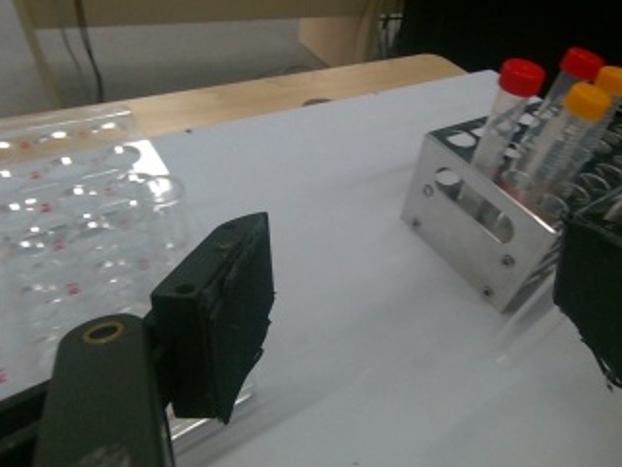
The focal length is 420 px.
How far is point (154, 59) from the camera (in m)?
1.872
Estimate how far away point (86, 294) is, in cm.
15.3
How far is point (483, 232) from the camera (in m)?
0.259
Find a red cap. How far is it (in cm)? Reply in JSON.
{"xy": [521, 72], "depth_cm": 20.9}
